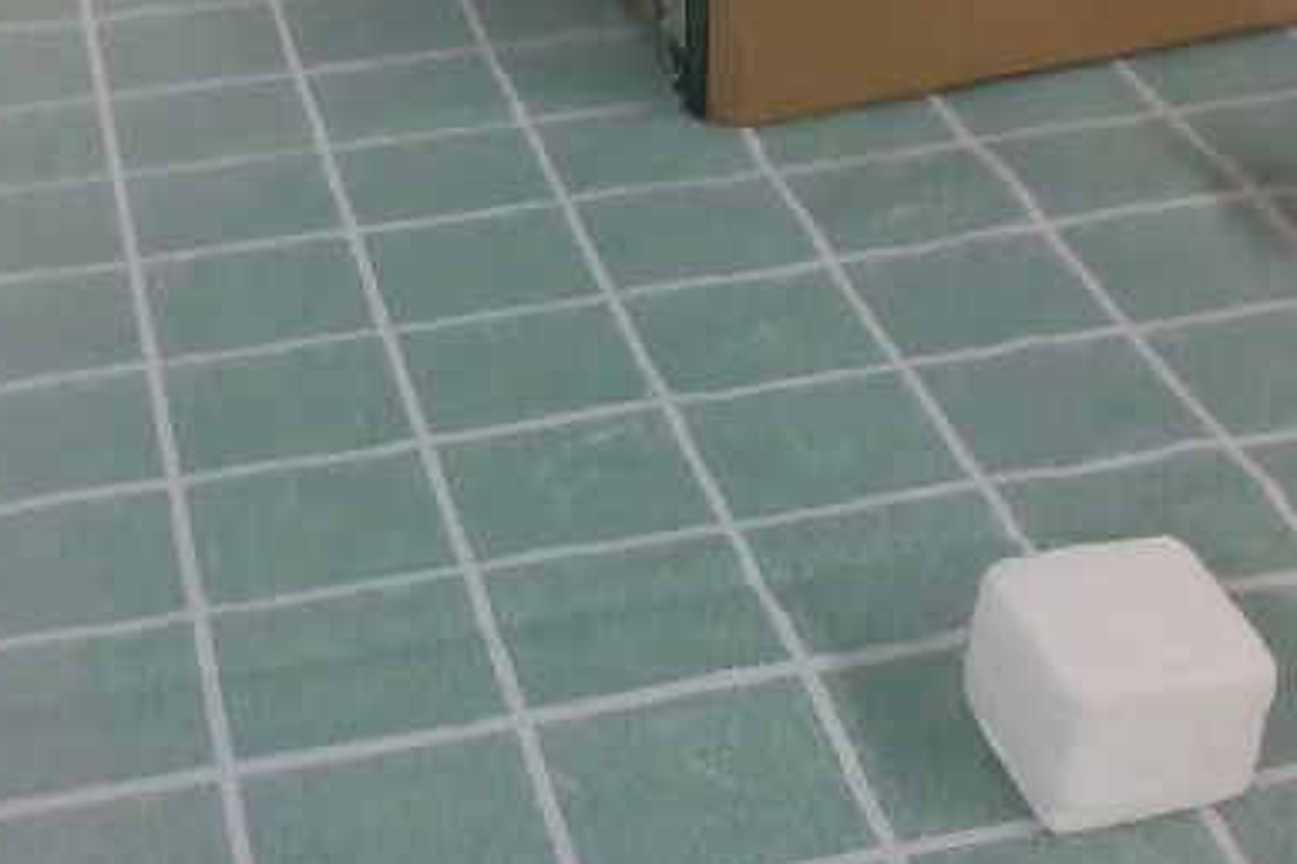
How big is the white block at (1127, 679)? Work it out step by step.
Physical size ≈ 4.7 cm
Opposite edges: (971, 709), (1268, 653)
Size in pixels = √((1268 - 971)² + (709 - 653)²) = 302 px
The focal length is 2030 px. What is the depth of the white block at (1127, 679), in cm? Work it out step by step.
Distance = focal length · physical size / size in pixels = 2030 · 4.7 / 302 = 31.6 cm
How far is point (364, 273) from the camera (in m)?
0.456
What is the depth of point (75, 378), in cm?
43.0
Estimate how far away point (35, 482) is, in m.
0.404
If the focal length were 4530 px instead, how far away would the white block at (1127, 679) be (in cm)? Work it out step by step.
Distance = focal length · physical size / size in pixels = 4530 · 4.7 / 302 = 70.5 cm
